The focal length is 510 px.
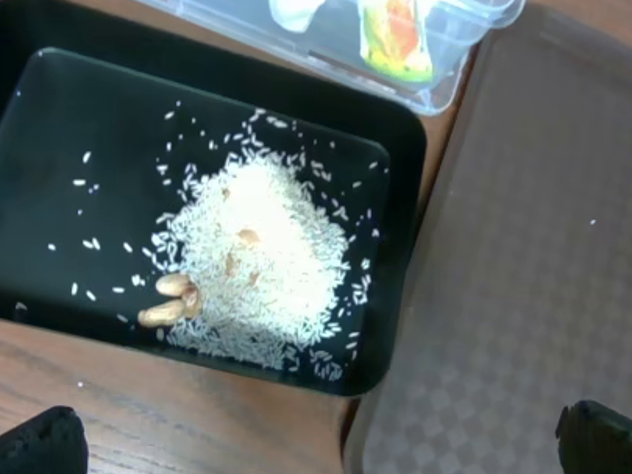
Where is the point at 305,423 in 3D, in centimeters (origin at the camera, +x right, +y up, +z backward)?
(-0.7, -11.3, -30.3)

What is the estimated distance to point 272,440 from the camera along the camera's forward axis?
0.976 feet

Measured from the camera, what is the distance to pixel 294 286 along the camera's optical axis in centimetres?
31.6

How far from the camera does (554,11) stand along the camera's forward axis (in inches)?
16.28

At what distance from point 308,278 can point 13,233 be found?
0.580 feet

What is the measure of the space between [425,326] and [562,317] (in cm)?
10.4

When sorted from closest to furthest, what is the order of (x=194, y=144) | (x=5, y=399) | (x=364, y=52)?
(x=5, y=399)
(x=194, y=144)
(x=364, y=52)

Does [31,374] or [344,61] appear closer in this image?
[31,374]

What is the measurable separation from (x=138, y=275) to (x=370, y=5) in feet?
0.701

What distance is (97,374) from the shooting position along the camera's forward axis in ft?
0.947

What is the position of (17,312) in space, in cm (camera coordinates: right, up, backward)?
(-16.9, -4.3, -28.6)

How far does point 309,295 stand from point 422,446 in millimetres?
117

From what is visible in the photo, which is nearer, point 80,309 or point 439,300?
point 80,309

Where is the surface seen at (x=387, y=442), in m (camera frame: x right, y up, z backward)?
(0.044, -0.126, -0.306)

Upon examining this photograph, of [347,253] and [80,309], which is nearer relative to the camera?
[80,309]

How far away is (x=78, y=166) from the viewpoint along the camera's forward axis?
31.5 cm

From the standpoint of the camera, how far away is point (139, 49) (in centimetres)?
32.4

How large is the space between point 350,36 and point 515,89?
5.67 inches

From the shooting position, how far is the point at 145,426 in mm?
286

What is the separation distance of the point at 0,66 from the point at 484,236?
32.9 centimetres

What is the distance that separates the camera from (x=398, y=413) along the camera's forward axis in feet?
1.025

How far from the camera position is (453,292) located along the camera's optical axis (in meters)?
0.341

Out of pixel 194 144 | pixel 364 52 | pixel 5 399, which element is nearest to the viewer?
pixel 5 399
